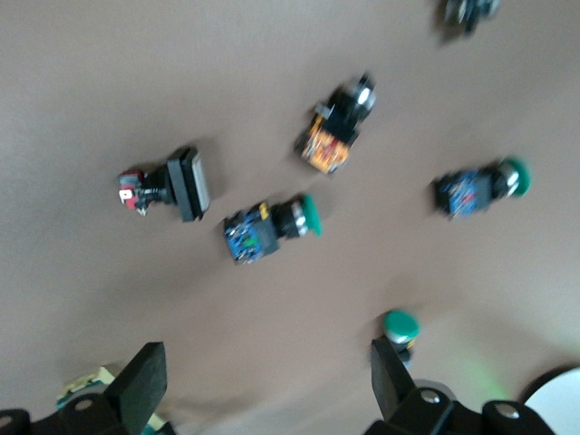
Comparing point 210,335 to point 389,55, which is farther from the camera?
point 210,335

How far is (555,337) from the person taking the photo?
0.49 metres

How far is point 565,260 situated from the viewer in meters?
0.42

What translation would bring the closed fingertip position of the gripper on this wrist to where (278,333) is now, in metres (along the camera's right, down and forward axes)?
(-0.004, 0.063, 0.211)

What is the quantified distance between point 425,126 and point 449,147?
3.4 centimetres

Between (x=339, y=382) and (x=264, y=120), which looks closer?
(x=264, y=120)

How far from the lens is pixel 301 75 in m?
0.27

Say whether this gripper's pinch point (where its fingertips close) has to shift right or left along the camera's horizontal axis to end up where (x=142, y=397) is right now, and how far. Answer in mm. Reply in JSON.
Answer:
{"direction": "left", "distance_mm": 43}

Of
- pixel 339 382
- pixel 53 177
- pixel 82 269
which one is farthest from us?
pixel 339 382

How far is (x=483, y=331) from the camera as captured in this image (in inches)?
17.73

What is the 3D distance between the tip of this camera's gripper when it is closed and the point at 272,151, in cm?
16.9

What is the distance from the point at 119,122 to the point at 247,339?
242mm

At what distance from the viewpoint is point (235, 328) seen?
14.13 inches

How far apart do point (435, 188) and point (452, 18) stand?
0.14 m

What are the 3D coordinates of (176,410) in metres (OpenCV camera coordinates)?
(-0.130, 0.215, 0.391)

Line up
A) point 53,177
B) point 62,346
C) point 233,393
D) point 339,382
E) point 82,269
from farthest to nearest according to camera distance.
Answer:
1. point 339,382
2. point 233,393
3. point 62,346
4. point 82,269
5. point 53,177

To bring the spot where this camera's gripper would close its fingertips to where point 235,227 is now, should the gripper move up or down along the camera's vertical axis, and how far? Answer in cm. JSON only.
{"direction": "up", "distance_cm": 5.3}

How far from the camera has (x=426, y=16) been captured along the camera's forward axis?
26.7 centimetres

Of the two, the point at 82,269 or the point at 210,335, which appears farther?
the point at 210,335

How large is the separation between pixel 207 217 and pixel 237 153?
0.06m

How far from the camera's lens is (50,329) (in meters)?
0.31

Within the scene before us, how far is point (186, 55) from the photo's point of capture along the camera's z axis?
24.4 centimetres

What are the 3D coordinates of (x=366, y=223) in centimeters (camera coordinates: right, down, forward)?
(7.2, 0.4, 33.8)

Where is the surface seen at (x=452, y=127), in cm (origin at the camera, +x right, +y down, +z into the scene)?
(14.4, -8.2, 31.3)

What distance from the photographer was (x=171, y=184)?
0.26 meters

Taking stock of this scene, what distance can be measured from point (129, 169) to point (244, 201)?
0.305 ft

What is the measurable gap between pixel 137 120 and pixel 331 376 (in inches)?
13.84
